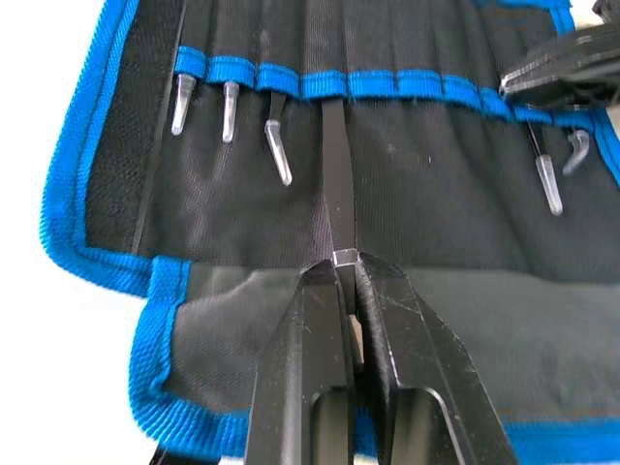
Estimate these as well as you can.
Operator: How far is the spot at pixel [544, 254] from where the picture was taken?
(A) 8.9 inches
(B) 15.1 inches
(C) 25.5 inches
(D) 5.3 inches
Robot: D
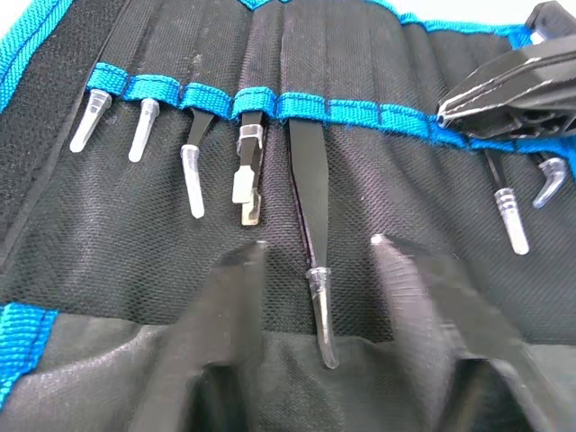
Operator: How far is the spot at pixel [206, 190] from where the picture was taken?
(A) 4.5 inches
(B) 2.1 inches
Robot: A
